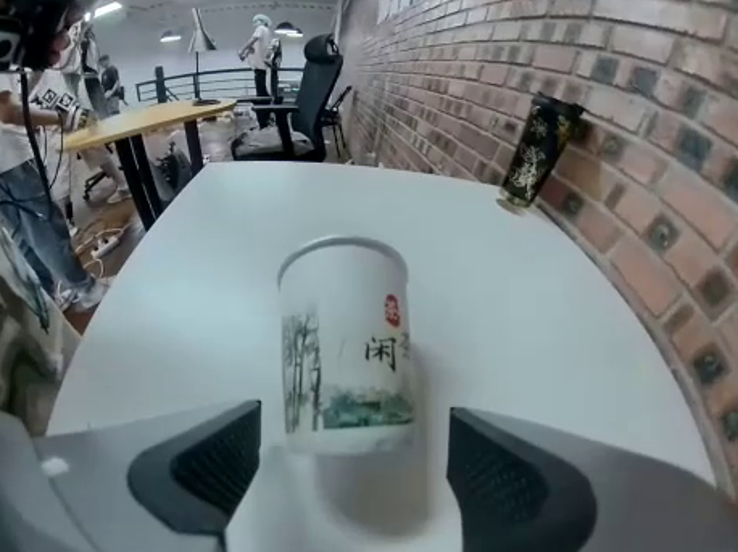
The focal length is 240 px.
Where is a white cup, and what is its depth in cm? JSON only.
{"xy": [344, 346], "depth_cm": 7.1}
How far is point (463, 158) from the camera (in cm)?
64.3
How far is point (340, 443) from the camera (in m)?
0.07
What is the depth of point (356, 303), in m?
0.09
